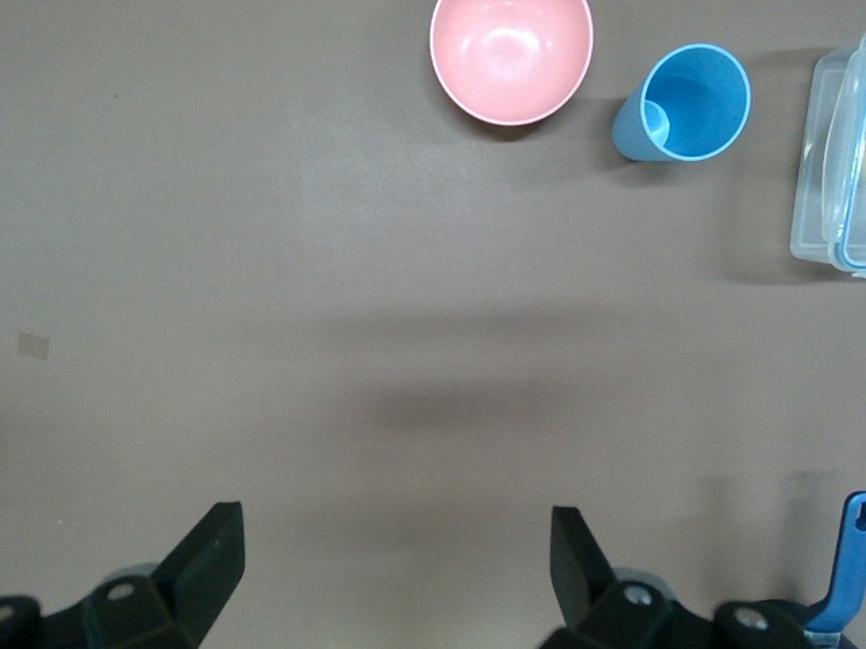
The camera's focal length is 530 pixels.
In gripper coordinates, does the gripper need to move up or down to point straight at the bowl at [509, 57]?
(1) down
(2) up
2
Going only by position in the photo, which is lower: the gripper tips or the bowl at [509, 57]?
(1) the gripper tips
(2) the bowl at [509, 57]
1
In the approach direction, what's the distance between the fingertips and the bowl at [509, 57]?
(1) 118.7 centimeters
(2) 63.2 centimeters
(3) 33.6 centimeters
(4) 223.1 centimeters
3
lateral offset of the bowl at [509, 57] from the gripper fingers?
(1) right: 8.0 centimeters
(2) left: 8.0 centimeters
1
